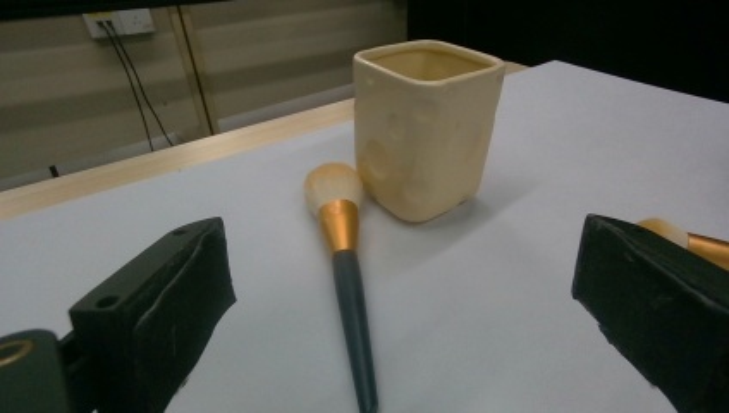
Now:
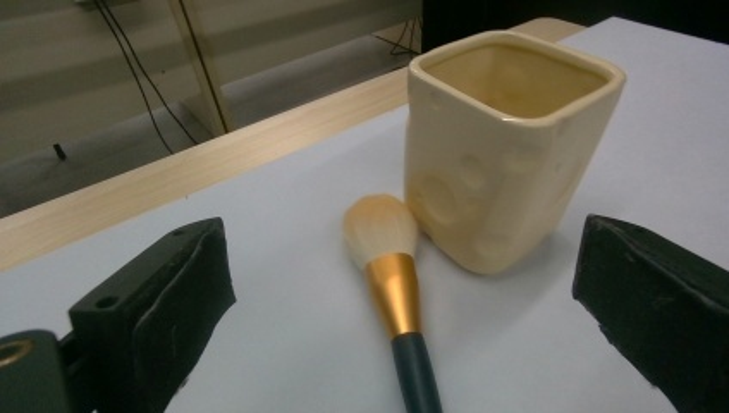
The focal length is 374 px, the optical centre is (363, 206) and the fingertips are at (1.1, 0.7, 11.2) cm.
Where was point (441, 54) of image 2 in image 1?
[381, 51]
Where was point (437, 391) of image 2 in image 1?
[363, 291]
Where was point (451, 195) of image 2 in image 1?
[384, 151]
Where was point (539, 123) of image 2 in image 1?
[433, 83]
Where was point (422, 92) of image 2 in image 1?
[361, 72]
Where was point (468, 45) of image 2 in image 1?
[403, 48]
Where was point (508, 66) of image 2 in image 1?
[435, 66]
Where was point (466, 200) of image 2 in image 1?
[393, 152]
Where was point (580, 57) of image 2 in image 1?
[475, 53]
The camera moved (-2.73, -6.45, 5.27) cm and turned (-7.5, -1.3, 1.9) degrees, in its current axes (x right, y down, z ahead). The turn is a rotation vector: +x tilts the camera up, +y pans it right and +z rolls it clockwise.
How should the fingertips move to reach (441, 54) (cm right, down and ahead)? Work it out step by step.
Same point in image 1: (381, 51)
Lens distortion: small
Corrected for the turn = (381, 51) rotated by (7.5, 1.3, -1.9) degrees = (385, -11)
Shift in y = -11 - 54 = -65 px
Pixels from centre = -11 - 206 = -217 px
Depth = (focal length × move down - pixels from centre × move ahead) / shift = (374 × (-6.45) - (-217) × 5.27) / (-65) = (-2412.3 - (-1143.59)) / (-65) = -1268.71 / (-65) = 19.5 cm
Right of the camera = (x - centre x) × depth / focal length = (441 - 363) × 19.5 / 374 = 4.1 cm
Down from the camera = (y - centre y) × depth / focal length = (54 - 206) × 19.5 / 374 = -7.9 cm
From the fingertips = (right, down, depth) - fingertips = (4.1, -7.9, 19.5) - (1.1, 0.7, 11.2) = (3.0, -8.6, 8.3) cm
Between the fingers? no
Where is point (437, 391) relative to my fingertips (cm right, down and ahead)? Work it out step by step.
Same point in image 1: (363, 291)
Lens distortion: small
Corrected for the turn = (363, 291) rotated by (7.5, 1.3, -1.9) degrees = (373, 241)
Shift in y = 241 - 391 = -150 px
Pixels from centre = 241 - 206 = 35 px
Depth = (focal length × move down - pixels from centre × move ahead) / shift = (374 × (-6.45) - 35 × 5.27) / (-150) = (-2412.3 - 184.45) / (-150) = -2596.75 / (-150) = 17.3 cm
Right of the camera ≈ 3.5 cm
Down from the camera ≈ 8.7 cm
From the fingertips = (right, down, depth) - fingertips = (3.5, 8.7, 17.3) - (1.1, 0.7, 11.2) = (2.4, 8.0, 6.1) cm
Between the fingers? no
